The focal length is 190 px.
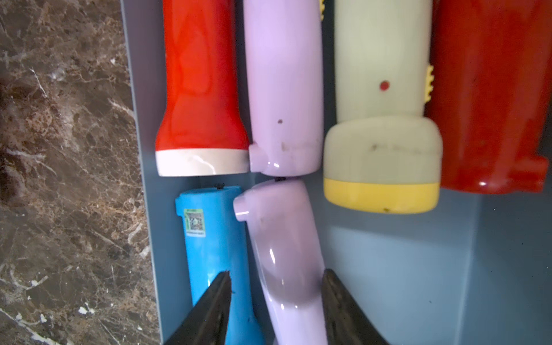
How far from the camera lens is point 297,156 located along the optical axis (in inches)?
3.36

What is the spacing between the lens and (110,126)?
15.2 centimetres

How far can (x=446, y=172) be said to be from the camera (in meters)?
0.08

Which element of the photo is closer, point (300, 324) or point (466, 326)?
point (300, 324)

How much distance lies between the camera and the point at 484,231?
0.10 meters

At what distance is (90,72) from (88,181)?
83mm

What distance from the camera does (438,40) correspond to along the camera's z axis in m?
0.08

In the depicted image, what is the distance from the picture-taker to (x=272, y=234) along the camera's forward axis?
0.09 metres

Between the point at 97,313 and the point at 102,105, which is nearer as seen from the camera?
the point at 102,105

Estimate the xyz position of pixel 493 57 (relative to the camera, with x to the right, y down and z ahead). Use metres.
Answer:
(0.078, -0.038, 0.069)

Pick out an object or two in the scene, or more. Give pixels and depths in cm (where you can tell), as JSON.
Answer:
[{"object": "yellow ring", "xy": [382, 197]}, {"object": "white ring", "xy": [202, 163]}, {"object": "lilac plastic flashlight", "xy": [284, 89], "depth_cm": 8.2}, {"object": "blue plastic flashlight", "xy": [215, 239], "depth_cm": 10.9}, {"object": "dark red flashlight", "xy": [484, 104], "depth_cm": 7.2}]

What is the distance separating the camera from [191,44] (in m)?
0.09

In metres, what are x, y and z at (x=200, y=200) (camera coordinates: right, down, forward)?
(-0.042, 0.015, 0.108)

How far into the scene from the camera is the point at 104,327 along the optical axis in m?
0.19

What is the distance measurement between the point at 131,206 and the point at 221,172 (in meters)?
0.12

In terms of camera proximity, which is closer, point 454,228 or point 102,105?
point 454,228

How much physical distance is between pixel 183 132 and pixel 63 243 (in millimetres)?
202

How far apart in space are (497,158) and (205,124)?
0.388 feet
